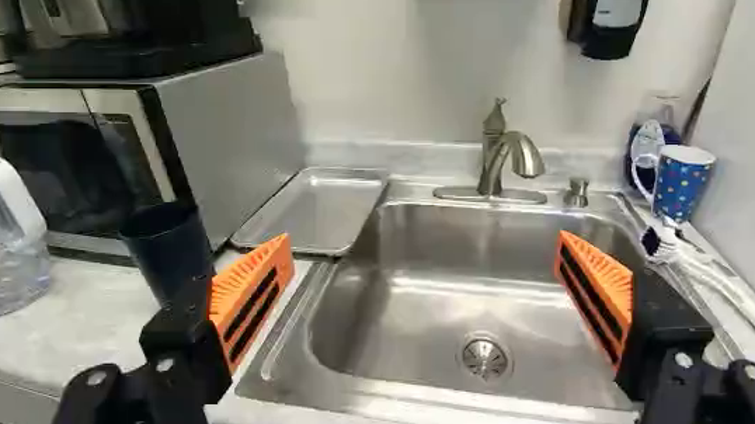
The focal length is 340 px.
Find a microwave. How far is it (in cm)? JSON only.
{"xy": [206, 138], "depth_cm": 54.6}
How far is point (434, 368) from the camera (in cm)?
64.1
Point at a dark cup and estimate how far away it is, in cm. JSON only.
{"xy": [166, 242], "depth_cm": 41.4}
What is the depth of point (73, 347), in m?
0.454
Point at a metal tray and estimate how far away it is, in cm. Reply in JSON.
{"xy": [326, 204], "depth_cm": 76.3}
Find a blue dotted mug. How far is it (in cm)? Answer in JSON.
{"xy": [684, 166], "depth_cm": 62.8}
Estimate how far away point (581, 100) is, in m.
0.771
